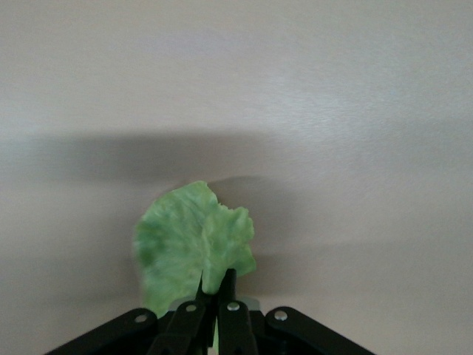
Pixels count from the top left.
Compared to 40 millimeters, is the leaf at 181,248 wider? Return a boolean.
True
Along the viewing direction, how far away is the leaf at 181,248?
17.1 centimeters
